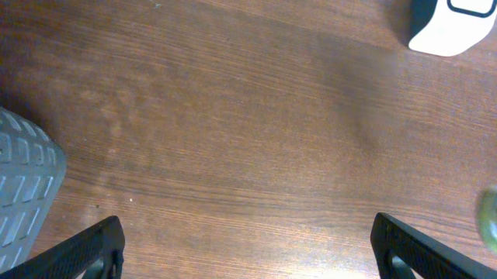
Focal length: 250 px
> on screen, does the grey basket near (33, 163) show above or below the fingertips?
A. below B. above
B. above
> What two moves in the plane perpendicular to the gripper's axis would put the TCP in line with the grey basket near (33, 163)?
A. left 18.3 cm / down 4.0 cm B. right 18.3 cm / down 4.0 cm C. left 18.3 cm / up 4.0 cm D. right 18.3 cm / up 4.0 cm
A. left 18.3 cm / down 4.0 cm
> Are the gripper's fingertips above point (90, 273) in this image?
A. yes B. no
A. yes
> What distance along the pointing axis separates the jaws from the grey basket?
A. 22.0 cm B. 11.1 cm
B. 11.1 cm
